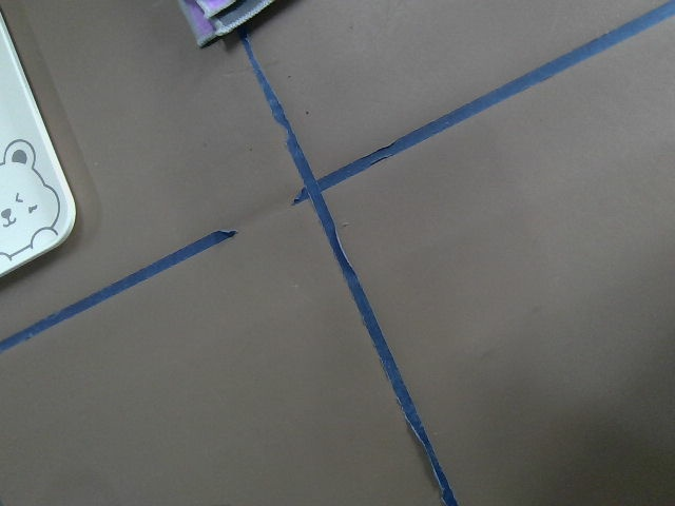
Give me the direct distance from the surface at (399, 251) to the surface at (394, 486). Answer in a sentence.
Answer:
That's roughly 7.1 inches.
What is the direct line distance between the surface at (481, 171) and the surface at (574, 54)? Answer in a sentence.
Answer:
It comes to 4.1 inches.
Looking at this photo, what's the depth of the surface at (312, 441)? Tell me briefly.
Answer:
Roughly 15.3 inches.
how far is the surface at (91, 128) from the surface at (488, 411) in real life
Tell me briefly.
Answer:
About 16.0 inches, straight-line.
